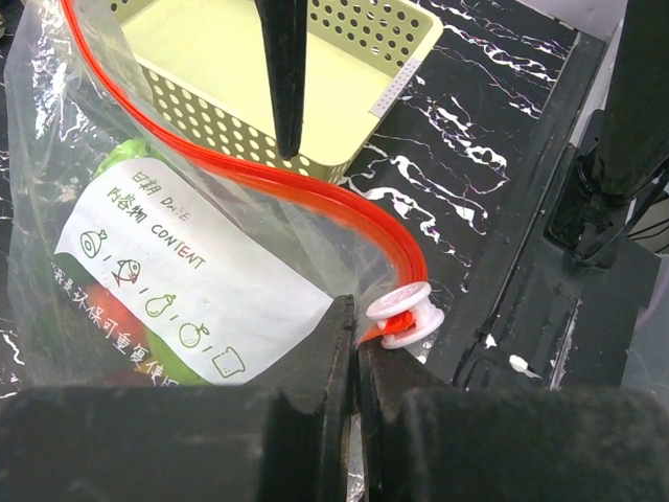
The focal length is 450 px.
> I need to know which of the surface at (423, 205) and the surface at (73, 124) is farther from the camera.
A. the surface at (73, 124)
B. the surface at (423, 205)
B
> Compute the norm of the vector from the surface at (183, 97) to the surface at (423, 205).
A. 5 inches
B. 9 inches
B
> More than 9 inches between the camera and the surface at (491, 231)?
A. No
B. Yes
B
> Is the surface at (630, 366) nearer to the point the photo was taken from than the surface at (665, 56)?
A. No
B. Yes
A
> What's the distance between the surface at (630, 366) and the surface at (491, 231)?
A. 5 inches
B. 2 inches
C. 7 inches
D. 3 inches
C
> Distance from camera to the surface at (183, 97): does it exceed 20 inches?
A. No
B. Yes
A
> From where this photo was taken, how far away is the surface at (578, 302)?
A. 15 inches
B. 24 inches
C. 36 inches
A
> The surface at (578, 302) to the surface at (73, 124), how far?
A. 16 inches
B. 30 inches
A
